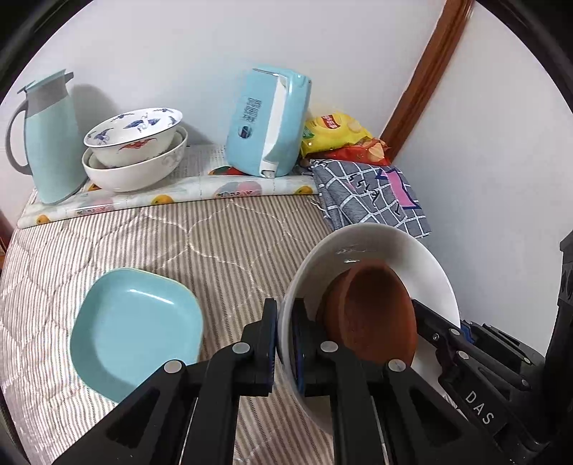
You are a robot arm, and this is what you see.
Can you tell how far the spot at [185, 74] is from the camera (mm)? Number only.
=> 291
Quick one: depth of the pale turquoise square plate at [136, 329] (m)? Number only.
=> 0.190
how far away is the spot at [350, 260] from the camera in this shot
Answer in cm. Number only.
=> 12.7
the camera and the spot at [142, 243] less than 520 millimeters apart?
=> yes
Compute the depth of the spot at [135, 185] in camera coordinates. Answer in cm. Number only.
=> 26.4
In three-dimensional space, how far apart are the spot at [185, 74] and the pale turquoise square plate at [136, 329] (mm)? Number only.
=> 436
